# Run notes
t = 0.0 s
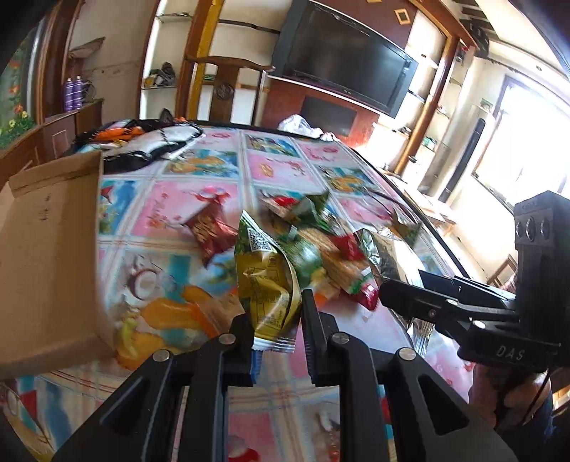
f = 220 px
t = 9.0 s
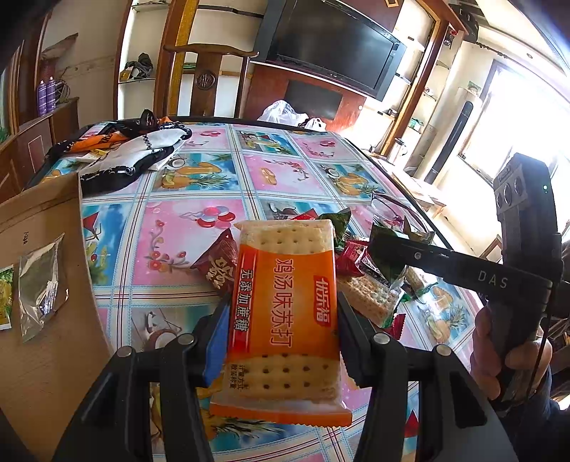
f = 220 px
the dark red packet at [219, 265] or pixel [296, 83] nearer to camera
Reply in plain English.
Pretty sure it's the dark red packet at [219, 265].
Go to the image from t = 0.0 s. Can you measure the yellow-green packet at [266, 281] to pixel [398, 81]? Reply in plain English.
That's roughly 209.6 cm.
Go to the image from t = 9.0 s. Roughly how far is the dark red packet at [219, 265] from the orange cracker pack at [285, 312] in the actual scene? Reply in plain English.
Roughly 9.1 cm in a straight line.
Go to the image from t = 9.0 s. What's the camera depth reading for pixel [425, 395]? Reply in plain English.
It's roughly 5.0 cm from the lens.
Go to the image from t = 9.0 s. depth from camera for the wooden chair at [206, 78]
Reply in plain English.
77.1 cm, roughly.
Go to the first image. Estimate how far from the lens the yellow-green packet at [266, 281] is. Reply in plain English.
Approximately 10.0 cm.
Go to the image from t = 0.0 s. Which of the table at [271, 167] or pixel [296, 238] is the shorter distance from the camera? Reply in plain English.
It's pixel [296, 238].
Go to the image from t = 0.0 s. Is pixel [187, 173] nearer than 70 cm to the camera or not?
yes
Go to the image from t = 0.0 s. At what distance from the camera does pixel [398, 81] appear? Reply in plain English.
Its depth is about 132.2 cm.
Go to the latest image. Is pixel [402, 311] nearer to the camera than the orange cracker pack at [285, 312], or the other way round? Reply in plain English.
Pretty sure it's the orange cracker pack at [285, 312].
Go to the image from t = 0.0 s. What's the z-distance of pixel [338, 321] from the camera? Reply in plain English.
Somewhere near 19.2 cm.
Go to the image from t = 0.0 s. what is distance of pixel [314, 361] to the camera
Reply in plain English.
The camera is 7.2 cm from pixel [314, 361].
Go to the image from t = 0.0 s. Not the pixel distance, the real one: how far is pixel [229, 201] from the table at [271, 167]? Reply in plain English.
The distance is about 15.4 cm.
